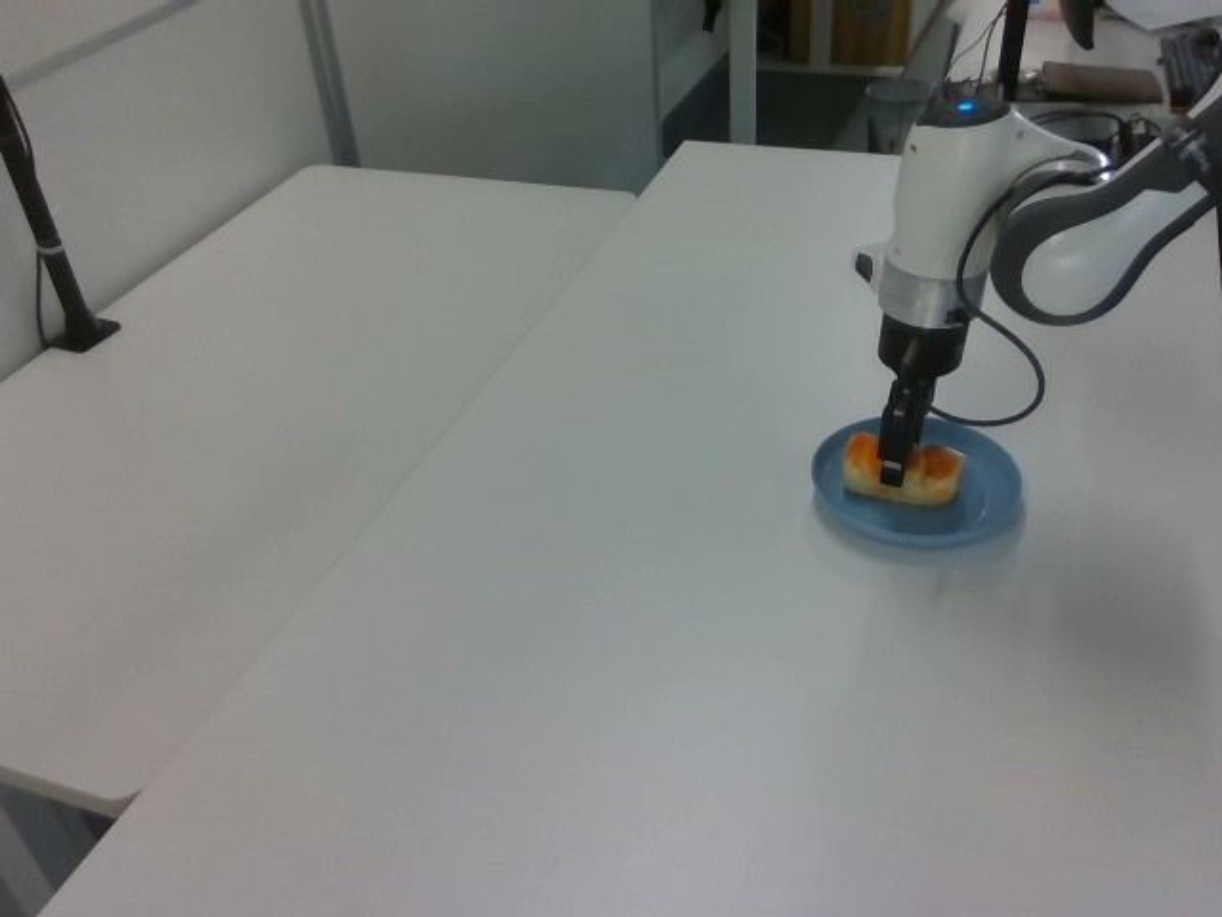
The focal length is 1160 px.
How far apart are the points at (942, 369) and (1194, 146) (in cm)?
28.5
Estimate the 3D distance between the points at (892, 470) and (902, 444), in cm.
5.1
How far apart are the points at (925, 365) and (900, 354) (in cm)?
2.3
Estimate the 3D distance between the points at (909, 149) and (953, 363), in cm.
19.8
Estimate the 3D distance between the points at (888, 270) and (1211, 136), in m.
0.270
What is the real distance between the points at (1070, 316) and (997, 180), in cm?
13.0
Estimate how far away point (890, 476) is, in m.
1.083
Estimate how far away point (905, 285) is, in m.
0.975
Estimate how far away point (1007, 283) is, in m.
0.874
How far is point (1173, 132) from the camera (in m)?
0.803
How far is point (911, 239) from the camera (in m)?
0.956
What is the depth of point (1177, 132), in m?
0.800
